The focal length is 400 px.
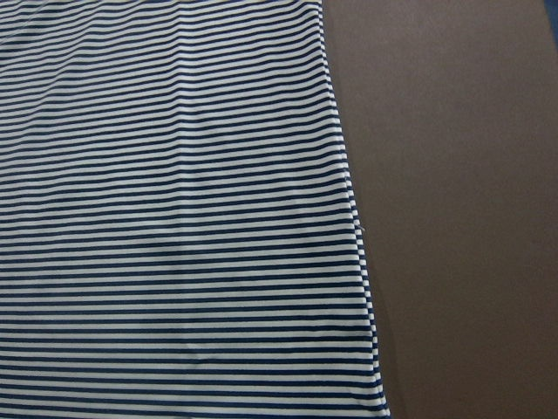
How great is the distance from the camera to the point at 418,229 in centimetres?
24.5

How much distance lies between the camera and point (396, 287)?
0.791ft

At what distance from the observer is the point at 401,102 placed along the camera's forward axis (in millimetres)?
264

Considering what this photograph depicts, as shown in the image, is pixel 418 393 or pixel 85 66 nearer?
pixel 418 393

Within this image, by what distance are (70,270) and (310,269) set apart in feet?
0.559

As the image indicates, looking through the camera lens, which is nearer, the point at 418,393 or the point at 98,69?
the point at 418,393

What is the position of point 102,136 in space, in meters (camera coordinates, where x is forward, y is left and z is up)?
(0.304, 0.134, 0.054)

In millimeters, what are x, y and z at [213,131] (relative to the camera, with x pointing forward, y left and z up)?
(286, 47, 54)

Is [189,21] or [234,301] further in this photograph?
[189,21]

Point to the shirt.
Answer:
(174, 218)

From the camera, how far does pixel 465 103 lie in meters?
0.256

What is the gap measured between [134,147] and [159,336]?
0.445ft

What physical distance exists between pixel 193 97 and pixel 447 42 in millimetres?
178

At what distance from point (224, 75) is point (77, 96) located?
121mm

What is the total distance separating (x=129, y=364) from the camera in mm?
260

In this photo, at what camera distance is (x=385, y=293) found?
241 mm

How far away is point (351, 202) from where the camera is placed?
25.3 centimetres

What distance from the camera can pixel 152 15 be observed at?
318 mm
